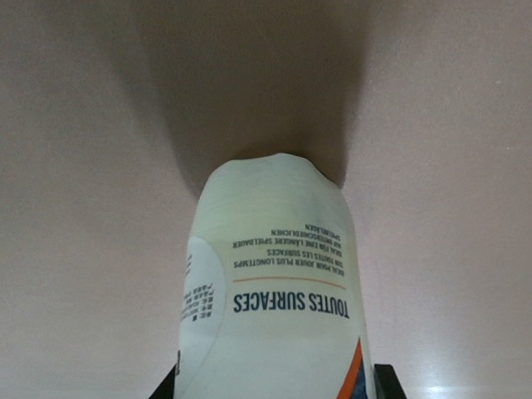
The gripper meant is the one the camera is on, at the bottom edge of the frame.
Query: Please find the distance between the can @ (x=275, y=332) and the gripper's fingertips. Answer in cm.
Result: 6.0cm.
